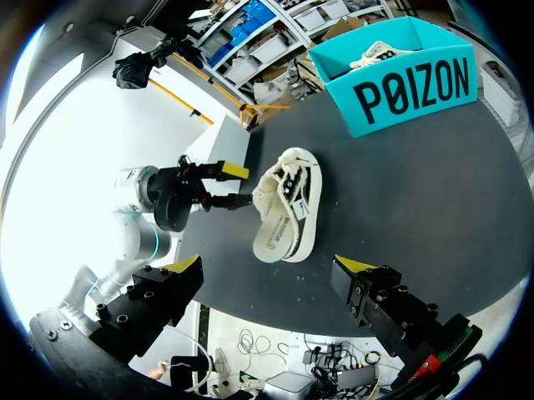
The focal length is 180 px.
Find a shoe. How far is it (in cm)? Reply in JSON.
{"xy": [286, 196], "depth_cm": 30.6}
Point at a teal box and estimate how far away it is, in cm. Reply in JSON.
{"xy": [388, 87], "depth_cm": 22.1}
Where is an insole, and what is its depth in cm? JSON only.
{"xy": [273, 241], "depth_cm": 30.7}
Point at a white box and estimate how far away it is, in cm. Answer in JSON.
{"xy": [273, 47], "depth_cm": 147.8}
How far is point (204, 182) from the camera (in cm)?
51.9
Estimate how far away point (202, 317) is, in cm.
143.3
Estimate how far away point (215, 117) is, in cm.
203.6
